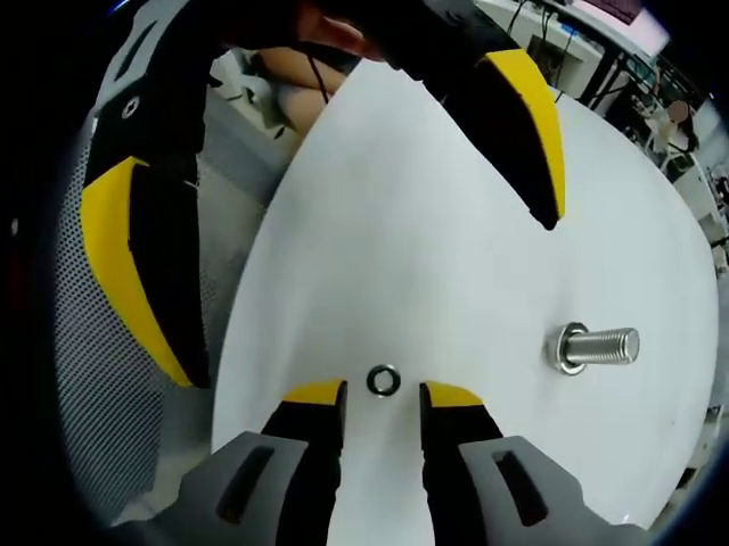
- I need to know if the surface at [410, 419] is closer than 0.22 meters to the camera.
A) Yes
B) No
- A
- Compute the depth of the surface at [515, 403] in camera coordinates.
A) 0.186 meters
B) 0.119 meters
- B
- What's the distance to the surface at [232, 341] from the camera position?
A) 0.139 meters
B) 0.428 meters
C) 0.752 meters
D) 0.243 meters
- A
- What's the spatial distance between the surface at [232, 341] and the surface at [391, 456]?
A) 0.060 meters
B) 0.125 meters
- B
- What's the depth of the surface at [391, 456] in this frame?
A) 0.255 meters
B) 0.024 meters
C) 0.116 meters
D) 0.053 meters
- C
- How far from the camera would you say the surface at [222, 370] is?
A) 0.221 meters
B) 0.134 meters
- B
- Find the distance between the surface at [368, 253] and the camera.
A) 0.148 meters
B) 0.064 meters
C) 0.225 meters
D) 0.097 meters
- A
